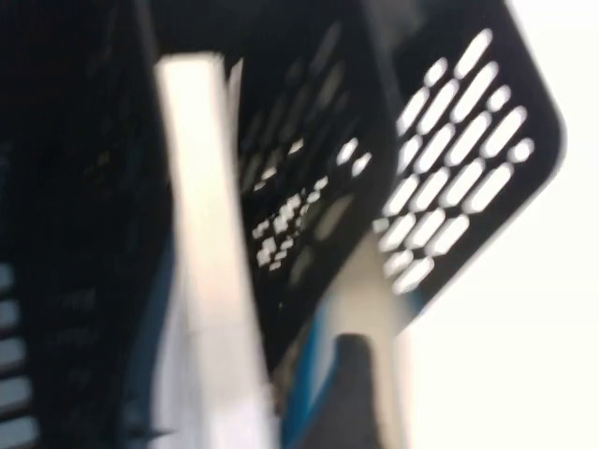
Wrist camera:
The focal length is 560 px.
Given 40 centimetres, is the spot at pixel (x=585, y=216) nearer the camera than that? No
Which lies at a shorter distance from the camera: the spot at pixel (x=362, y=388) or the spot at pixel (x=474, y=383)? The spot at pixel (x=362, y=388)
What's the distance from my viewpoint to the spot at pixel (x=555, y=417)? About 56.1 centimetres
If you stretched a string from the spot at pixel (x=540, y=338) straight to the spot at pixel (x=474, y=383), how long would it be? About 8.9 centimetres
how far the spot at pixel (x=555, y=417) from the spot at pixel (x=362, y=388) About 55.7 centimetres
